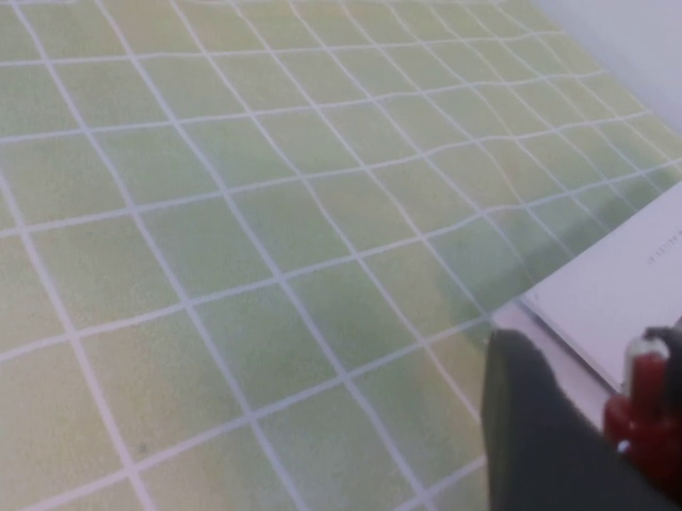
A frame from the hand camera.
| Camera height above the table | 18.8 centimeters |
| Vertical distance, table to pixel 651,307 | 3.2 centimeters |
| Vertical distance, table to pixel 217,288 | 0.0 centimeters |
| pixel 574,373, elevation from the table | 2.0 centimeters |
